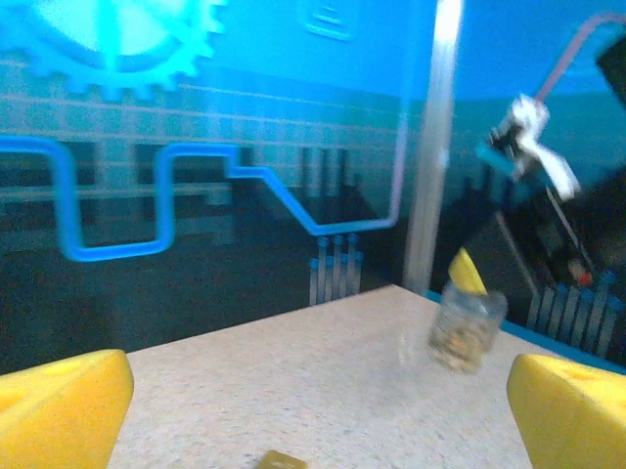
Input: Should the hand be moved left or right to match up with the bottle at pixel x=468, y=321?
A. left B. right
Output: B
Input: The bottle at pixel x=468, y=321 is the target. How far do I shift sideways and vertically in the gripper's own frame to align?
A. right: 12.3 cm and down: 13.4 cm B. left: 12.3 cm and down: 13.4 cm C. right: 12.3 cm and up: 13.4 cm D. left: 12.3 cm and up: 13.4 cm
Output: A
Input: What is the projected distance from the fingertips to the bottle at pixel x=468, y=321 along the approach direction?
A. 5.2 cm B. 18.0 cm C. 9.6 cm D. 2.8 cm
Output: B
